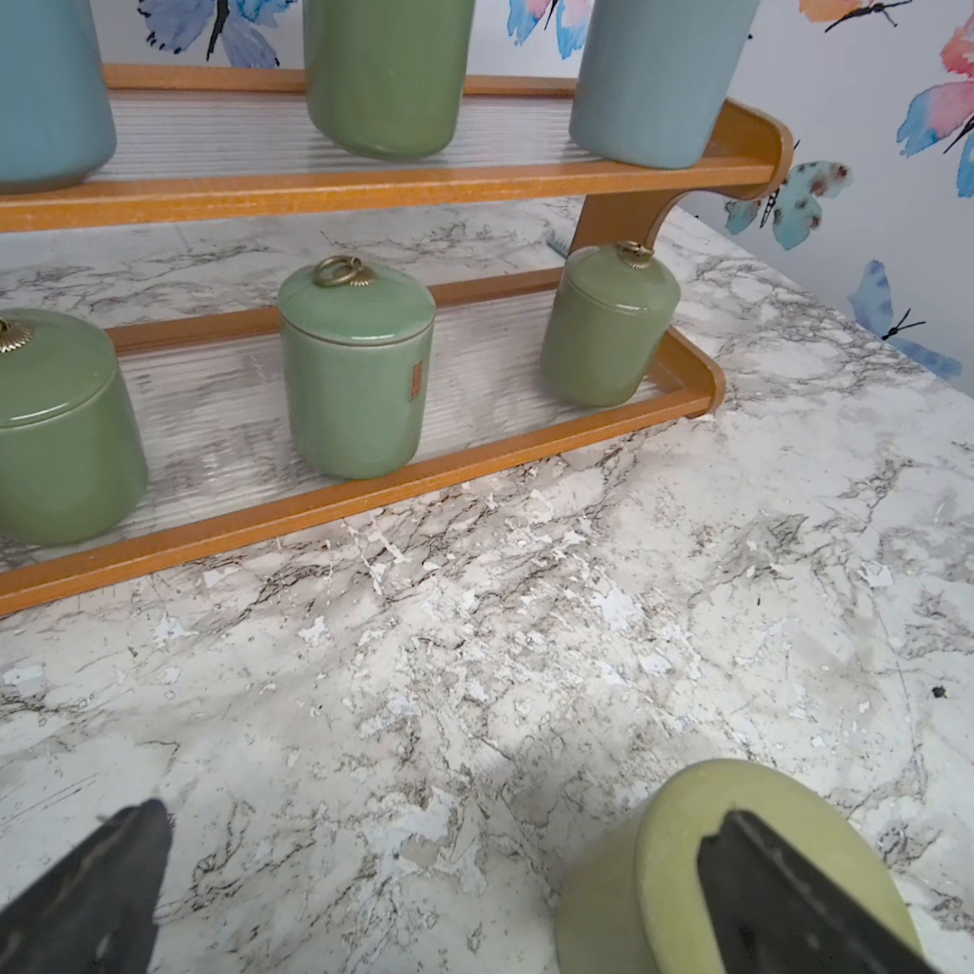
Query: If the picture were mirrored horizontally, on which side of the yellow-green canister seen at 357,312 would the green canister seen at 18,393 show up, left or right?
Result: right
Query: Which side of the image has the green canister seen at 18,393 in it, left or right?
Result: left
